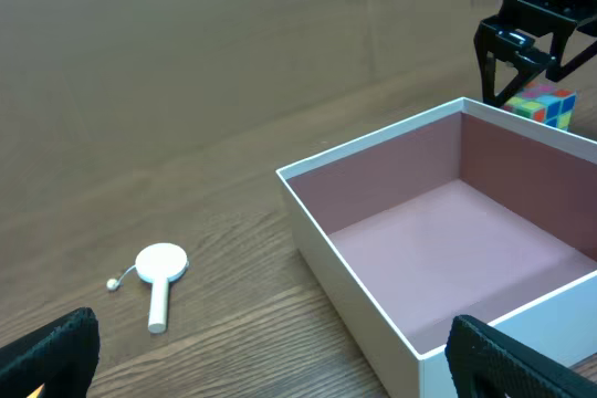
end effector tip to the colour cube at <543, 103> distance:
15 inches
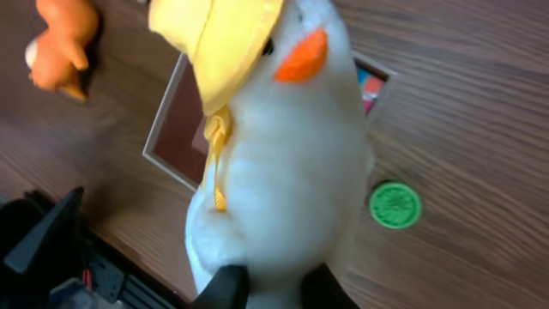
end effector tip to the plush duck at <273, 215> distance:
1 inch
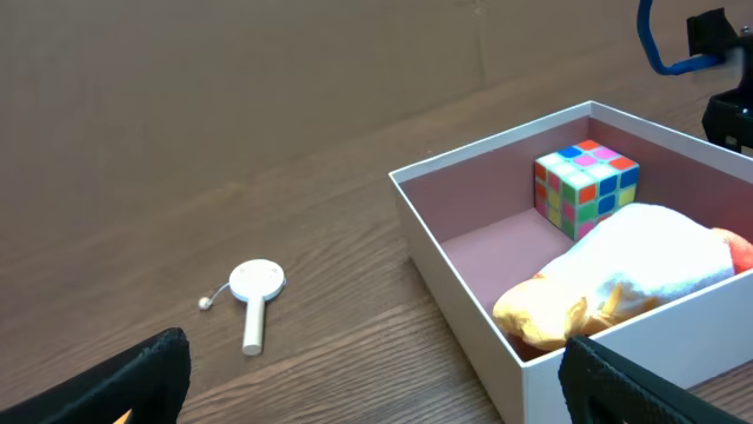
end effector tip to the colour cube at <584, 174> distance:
11 inches
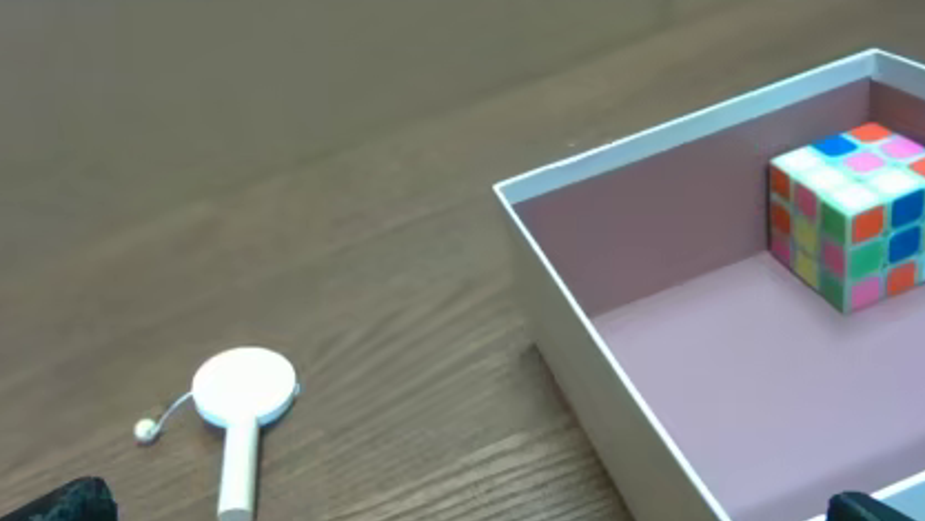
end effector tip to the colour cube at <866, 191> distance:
11 inches
